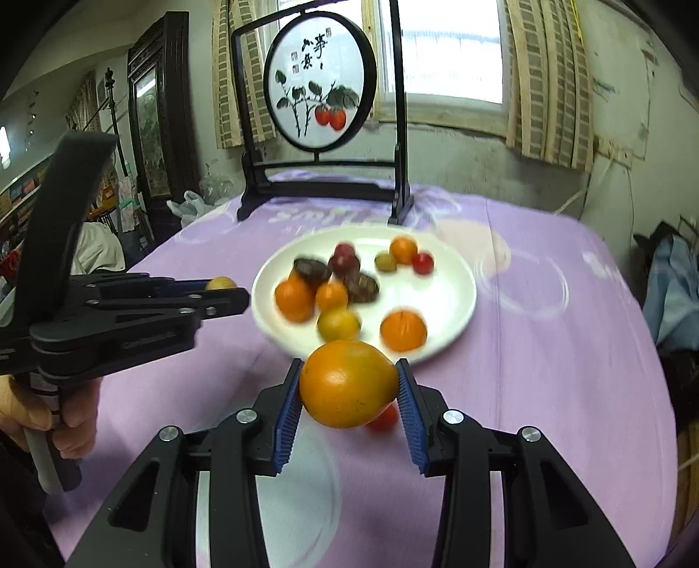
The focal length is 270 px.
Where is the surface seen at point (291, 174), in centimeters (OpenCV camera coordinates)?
(-16.7, -34.2, 68.4)

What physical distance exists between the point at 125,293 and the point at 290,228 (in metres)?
0.349

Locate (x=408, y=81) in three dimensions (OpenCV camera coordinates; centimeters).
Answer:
(22.5, -85.3, 78.8)

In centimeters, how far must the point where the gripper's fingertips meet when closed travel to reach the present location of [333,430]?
10.3

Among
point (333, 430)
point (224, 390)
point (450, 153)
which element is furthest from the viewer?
point (450, 153)

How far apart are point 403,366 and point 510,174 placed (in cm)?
106.1

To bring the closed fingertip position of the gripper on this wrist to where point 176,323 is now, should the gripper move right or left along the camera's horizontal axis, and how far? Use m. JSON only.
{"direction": "left", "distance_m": 0.072}

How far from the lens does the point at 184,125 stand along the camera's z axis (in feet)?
3.545

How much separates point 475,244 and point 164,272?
1.711 ft

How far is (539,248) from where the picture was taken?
35.7 centimetres

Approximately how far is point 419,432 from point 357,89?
440 millimetres

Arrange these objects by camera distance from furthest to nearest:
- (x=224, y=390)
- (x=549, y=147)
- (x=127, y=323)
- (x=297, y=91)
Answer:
(x=549, y=147)
(x=297, y=91)
(x=224, y=390)
(x=127, y=323)

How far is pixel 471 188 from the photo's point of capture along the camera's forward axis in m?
0.942

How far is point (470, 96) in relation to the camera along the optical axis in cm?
73.2

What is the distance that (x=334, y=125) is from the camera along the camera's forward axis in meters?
0.396

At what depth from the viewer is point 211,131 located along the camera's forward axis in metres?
1.172

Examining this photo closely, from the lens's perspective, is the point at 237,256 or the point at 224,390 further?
the point at 237,256

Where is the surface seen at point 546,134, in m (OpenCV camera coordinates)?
(0.596, -0.498, 0.541)

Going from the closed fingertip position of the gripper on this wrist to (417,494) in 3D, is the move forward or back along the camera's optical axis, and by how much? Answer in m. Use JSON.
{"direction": "forward", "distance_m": 0.024}

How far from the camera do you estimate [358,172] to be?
108.9cm

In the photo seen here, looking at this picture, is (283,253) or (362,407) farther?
(283,253)

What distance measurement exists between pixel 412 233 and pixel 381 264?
0.082 m

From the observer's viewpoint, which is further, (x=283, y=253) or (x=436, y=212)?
(x=436, y=212)

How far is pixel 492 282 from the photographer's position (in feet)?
1.024

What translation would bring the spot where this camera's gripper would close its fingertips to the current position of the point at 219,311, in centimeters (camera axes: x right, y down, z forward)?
(-8.0, -2.8, 2.0)

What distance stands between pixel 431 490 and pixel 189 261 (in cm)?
47.8

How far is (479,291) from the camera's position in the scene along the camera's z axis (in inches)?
12.05
